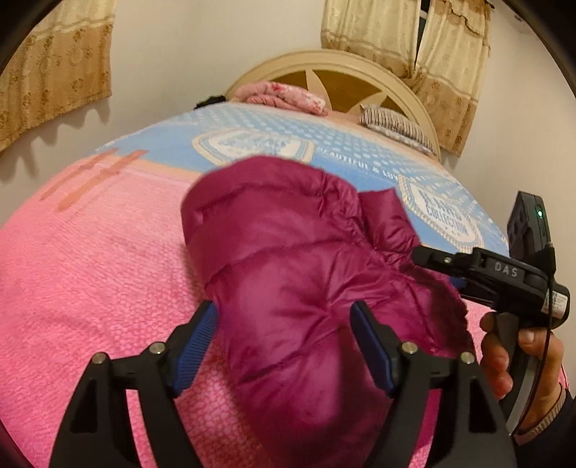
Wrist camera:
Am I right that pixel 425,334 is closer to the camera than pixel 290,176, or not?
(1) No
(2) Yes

2

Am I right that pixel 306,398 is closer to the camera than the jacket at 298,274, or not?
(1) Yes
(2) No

1

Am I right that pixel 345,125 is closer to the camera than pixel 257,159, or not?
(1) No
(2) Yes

1

